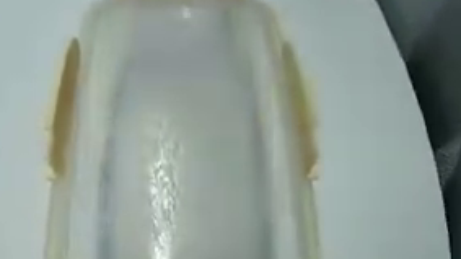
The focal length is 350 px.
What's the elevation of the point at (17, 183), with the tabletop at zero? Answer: Its height is 0.0 centimeters.
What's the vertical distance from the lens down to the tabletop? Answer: It's 22.0 centimeters up.
